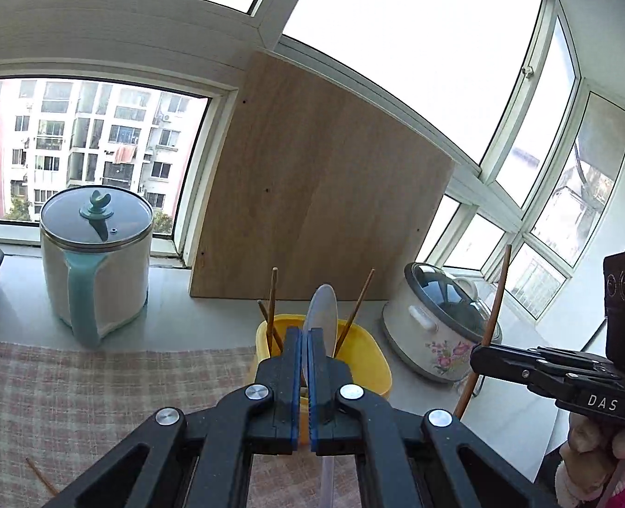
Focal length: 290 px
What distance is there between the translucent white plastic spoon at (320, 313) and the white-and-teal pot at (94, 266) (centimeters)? Best guess: 25 cm.
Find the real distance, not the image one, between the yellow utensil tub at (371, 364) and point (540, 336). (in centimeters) About 149 cm apart.
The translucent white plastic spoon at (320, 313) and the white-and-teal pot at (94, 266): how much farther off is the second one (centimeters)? Around 9 cm deeper.
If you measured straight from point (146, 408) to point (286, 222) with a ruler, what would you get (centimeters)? Around 36 cm.
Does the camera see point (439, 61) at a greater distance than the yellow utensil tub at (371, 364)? Yes.
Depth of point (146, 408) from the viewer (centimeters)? About 26 cm from the camera.
